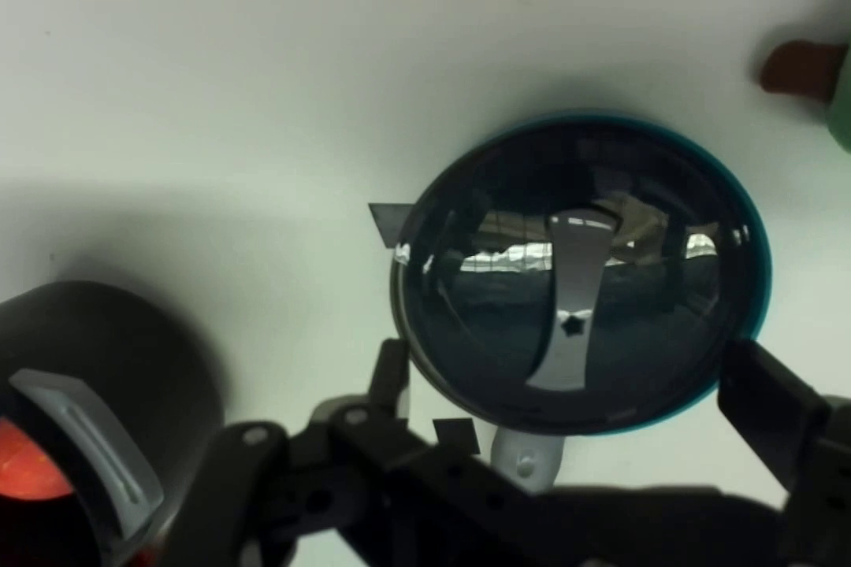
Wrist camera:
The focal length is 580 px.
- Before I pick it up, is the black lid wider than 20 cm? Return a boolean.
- false
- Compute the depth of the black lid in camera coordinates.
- roughly 17.9 cm
